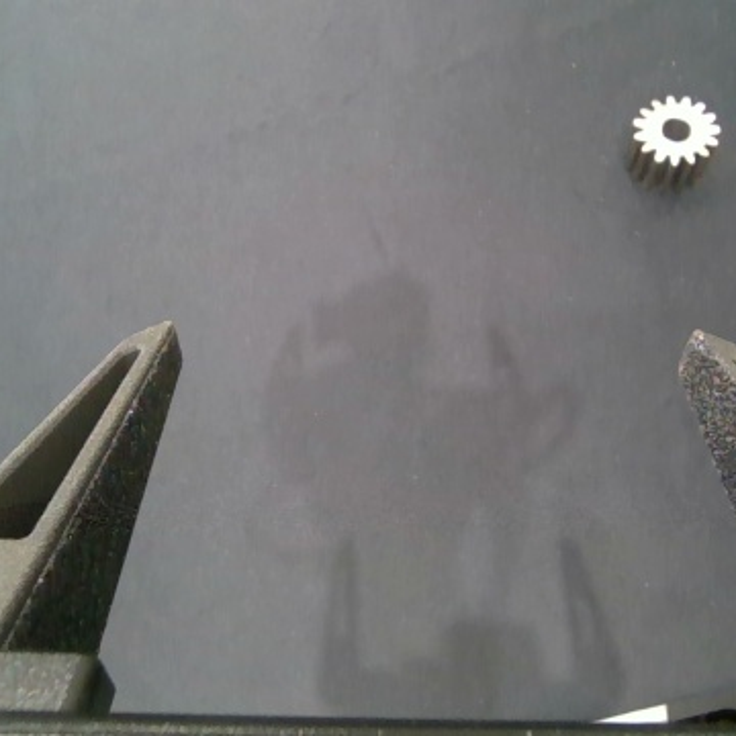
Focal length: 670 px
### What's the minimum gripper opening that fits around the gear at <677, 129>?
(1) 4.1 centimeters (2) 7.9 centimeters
1

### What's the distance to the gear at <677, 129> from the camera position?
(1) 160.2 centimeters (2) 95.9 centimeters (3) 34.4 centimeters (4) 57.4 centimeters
3

